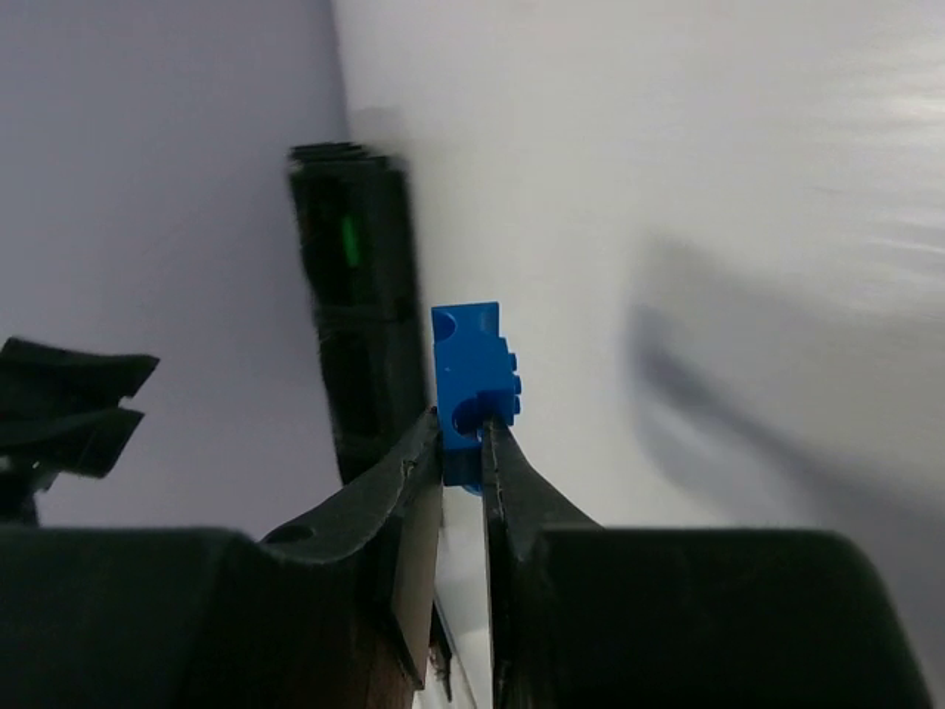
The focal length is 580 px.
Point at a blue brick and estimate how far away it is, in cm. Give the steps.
Pixel: (473, 387)
Edge pixels: (438, 401), (519, 395)
Span in pixels = √((519 - 438)² + (401 - 395)²) = 81 px
True span ≈ 2.0 cm
Distance = focal length × true span / span in pixels = 580 × 2.0 / 81 = 14.3 cm
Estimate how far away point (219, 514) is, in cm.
91.1
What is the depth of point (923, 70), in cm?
7.7
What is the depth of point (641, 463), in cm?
16.8
